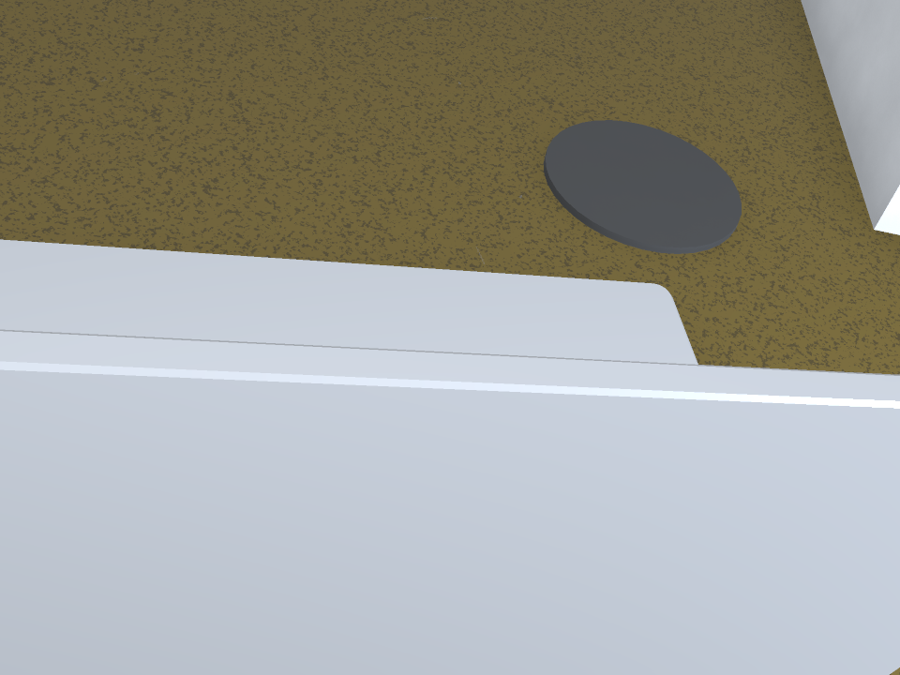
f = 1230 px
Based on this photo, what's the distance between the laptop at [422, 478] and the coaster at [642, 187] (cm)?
40.0
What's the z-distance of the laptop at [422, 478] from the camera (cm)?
24.4
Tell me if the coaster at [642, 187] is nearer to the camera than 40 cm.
nope
